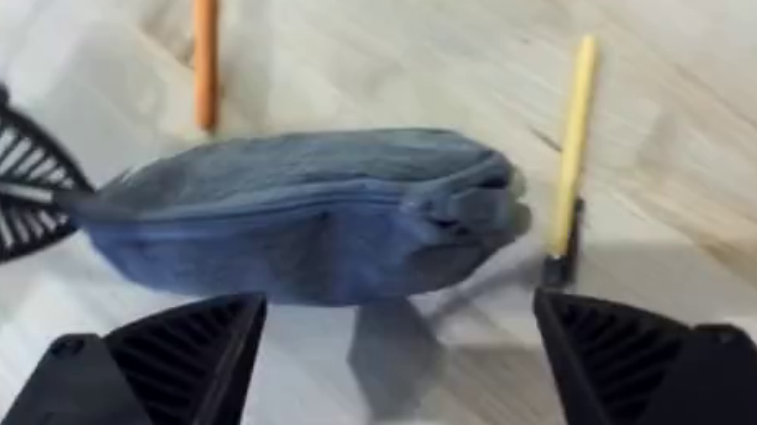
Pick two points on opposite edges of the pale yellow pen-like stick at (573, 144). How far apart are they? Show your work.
Real size ≈ 11.1 cm
Endpoints: (558, 255), (589, 36)
Size in the image = √((589 − 558)² + (255 − 36)²) = 221 px
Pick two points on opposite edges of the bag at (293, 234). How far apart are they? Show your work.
Real size ≈ 8.1 cm
Endpoints: (289, 136), (297, 302)
Size in the image = √((297 − 289)² + (302 − 136)²) = 166 px
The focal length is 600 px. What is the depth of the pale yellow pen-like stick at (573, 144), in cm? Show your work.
Depth = focal length × real size / size in the image = 600 × 11.1 / 221 = 30.1 cm
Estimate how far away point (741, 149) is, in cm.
28.9
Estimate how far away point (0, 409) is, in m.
0.398
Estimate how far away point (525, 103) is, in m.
0.315
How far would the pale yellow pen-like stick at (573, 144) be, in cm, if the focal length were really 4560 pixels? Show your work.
Depth = focal length × real size / size in the image = 4560 × 11.1 / 221 = 229.0 cm
